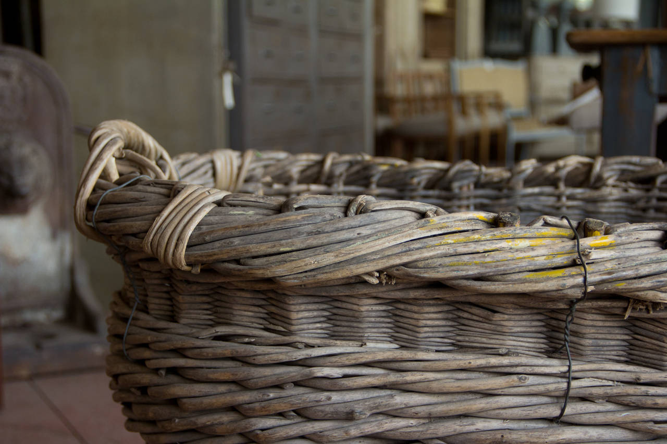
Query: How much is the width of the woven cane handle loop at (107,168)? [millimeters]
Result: About 132 mm.
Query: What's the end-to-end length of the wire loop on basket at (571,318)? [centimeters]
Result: About 22.0 cm.
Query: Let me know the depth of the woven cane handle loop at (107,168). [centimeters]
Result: About 117.1 cm.
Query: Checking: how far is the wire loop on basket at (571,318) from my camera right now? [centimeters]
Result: About 109.3 cm.
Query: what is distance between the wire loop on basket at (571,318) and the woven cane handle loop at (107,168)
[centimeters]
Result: About 55.8 cm.
